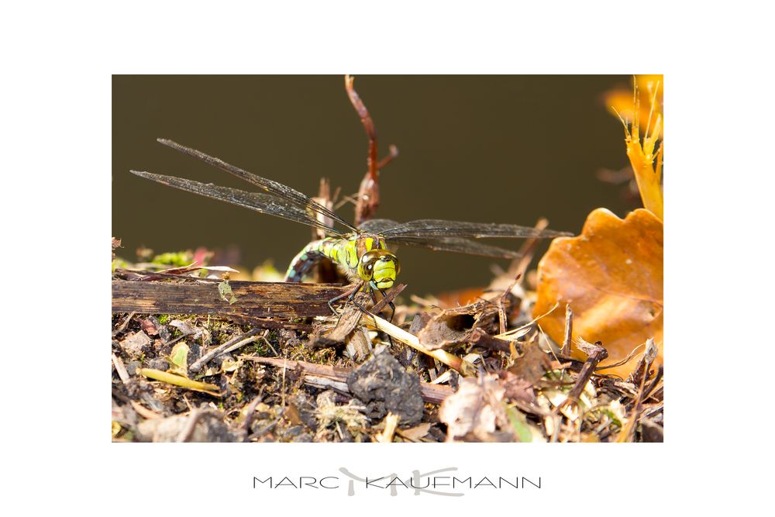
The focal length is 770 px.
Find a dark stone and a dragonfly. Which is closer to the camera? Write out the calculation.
Dark stone: at (387, 389), depth ≈ 14.3 cm
Dragonfly: at (347, 237), depth ≈ 19.7 cm
Comparison: 14.3 < 19.7
Closer to the camera: dark stone
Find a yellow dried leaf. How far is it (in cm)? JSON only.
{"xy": [606, 283], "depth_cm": 18.0}
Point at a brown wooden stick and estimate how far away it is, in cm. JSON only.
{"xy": [217, 305], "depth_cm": 15.8}
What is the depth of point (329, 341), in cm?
15.4
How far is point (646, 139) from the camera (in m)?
0.179
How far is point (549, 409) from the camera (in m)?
0.144
